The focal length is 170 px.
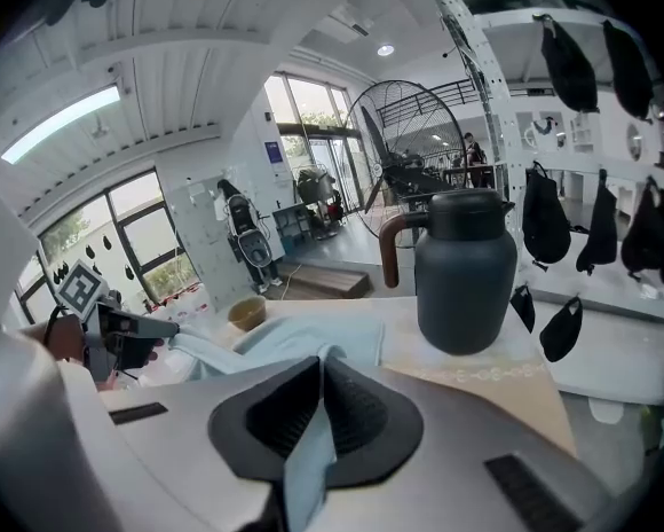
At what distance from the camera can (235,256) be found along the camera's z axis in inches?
97.33

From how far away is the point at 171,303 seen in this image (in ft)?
6.451

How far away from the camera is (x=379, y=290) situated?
172.2 centimetres

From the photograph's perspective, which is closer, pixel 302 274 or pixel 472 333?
pixel 472 333

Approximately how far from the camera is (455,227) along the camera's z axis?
0.569 feet

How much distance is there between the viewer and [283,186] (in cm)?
338.5

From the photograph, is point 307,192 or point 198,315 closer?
point 198,315

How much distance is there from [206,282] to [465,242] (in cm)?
286.6

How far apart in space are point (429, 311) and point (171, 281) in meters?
3.604

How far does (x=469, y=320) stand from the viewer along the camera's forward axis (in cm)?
18.4

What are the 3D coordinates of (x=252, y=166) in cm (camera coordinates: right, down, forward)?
(-150.3, -191.8, 287.0)

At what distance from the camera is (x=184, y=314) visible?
2036 mm

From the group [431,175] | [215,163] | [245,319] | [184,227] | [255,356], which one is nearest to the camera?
[255,356]

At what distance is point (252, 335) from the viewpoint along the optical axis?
0.375m

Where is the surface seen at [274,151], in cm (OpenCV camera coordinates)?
(-118.4, -240.6, 314.4)

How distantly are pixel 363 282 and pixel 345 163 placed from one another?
15.810 feet

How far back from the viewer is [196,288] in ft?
7.024

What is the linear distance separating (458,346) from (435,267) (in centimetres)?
12.6

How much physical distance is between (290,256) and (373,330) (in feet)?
8.875

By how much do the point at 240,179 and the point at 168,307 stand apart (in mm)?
2417

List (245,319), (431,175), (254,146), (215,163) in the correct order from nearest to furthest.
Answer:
(245,319) < (431,175) < (215,163) < (254,146)

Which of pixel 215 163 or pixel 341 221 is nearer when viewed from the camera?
pixel 215 163

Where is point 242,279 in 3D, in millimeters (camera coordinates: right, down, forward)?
(-1448, 208, 2568)
